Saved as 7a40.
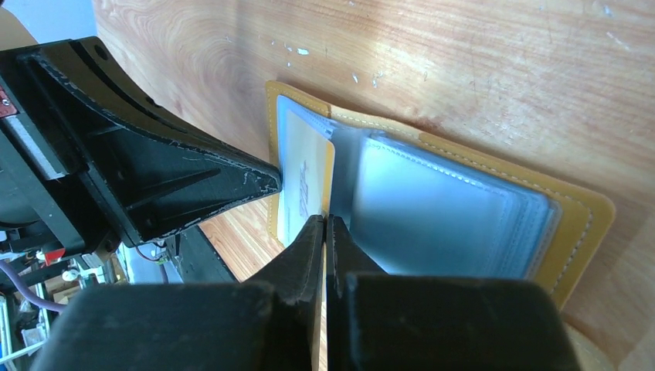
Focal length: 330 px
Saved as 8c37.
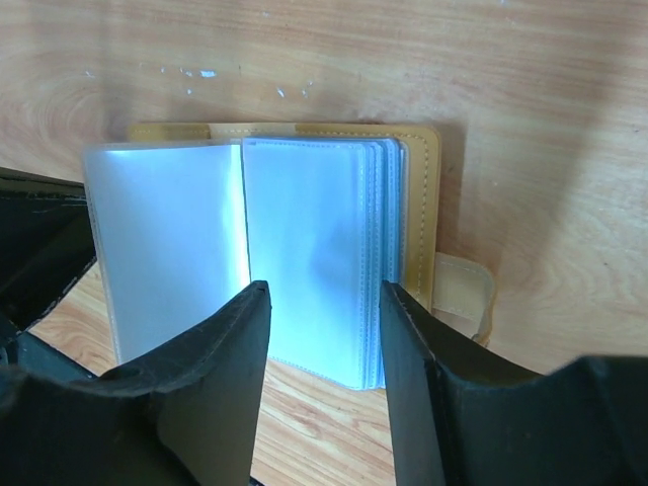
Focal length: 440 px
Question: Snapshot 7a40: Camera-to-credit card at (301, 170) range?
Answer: 6.7 inches

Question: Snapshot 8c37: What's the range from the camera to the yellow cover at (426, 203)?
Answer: 5.8 inches

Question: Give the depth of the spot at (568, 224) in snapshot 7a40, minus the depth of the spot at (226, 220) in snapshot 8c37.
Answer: -3.2 inches

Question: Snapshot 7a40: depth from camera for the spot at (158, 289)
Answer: 1.3 inches

